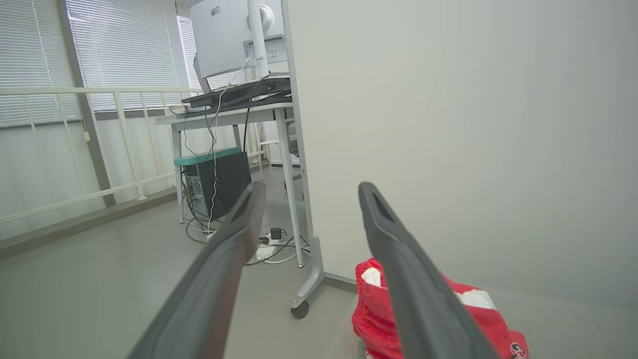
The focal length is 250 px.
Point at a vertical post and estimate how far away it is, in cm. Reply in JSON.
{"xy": [116, 93], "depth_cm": 217.2}
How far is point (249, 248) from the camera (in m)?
0.083
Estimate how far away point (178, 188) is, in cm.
186.6
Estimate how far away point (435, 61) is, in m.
0.643
